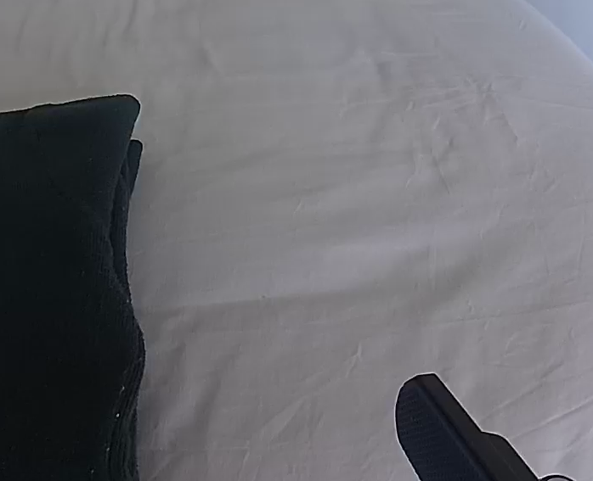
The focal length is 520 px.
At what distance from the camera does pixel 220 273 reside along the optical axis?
271 mm

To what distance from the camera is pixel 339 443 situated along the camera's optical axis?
0.719 feet

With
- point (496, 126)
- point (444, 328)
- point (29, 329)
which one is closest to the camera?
point (29, 329)

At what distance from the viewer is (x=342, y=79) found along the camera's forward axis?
1.384 feet

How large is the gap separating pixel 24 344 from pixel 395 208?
0.23 metres

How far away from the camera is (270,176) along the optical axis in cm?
32.7

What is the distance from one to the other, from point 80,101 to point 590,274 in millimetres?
363

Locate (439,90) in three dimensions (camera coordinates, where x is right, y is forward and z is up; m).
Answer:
(0.127, 0.431, 0.126)

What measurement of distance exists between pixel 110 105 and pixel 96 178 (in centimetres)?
7.2

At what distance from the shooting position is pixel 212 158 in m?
0.33

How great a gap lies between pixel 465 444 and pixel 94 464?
0.14 metres

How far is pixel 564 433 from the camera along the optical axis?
23.7 cm

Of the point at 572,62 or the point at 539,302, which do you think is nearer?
the point at 539,302

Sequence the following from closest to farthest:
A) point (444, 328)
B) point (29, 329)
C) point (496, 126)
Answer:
point (29, 329) < point (444, 328) < point (496, 126)

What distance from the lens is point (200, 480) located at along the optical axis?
0.646 feet

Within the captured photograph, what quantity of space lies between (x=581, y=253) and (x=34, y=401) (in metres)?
0.34

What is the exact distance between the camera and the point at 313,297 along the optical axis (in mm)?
270

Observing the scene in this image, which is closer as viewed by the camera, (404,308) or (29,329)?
(29,329)

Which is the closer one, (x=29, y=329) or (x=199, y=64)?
(x=29, y=329)

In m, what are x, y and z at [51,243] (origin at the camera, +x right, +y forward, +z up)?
(-0.119, 0.239, -0.002)

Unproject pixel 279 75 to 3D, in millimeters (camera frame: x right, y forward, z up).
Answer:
(-11, 411, 133)

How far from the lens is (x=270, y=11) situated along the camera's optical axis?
49.4cm

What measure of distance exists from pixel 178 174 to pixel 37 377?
16.2 cm
